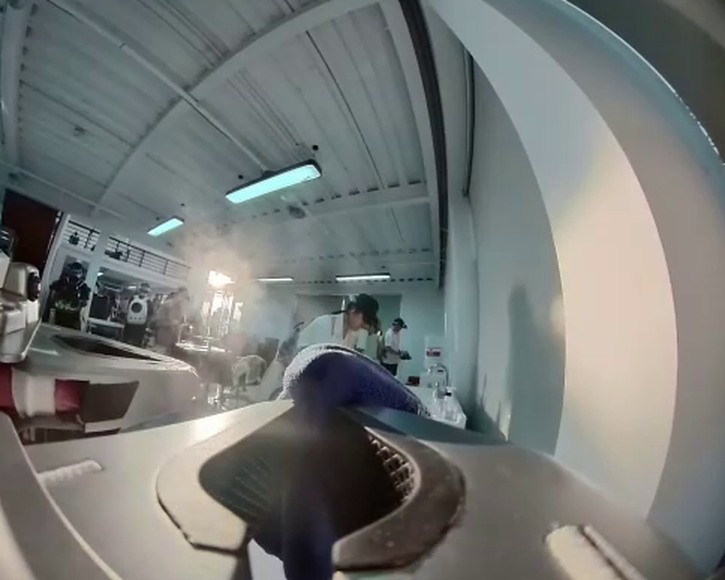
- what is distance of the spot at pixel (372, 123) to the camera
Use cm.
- 175 cm
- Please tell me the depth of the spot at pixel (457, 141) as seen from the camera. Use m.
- 1.59 m
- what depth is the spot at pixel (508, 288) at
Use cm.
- 104 cm
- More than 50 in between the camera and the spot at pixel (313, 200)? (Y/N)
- Y
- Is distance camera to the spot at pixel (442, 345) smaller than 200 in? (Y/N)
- Y
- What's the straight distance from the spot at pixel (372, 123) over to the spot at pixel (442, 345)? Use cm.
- 250 cm
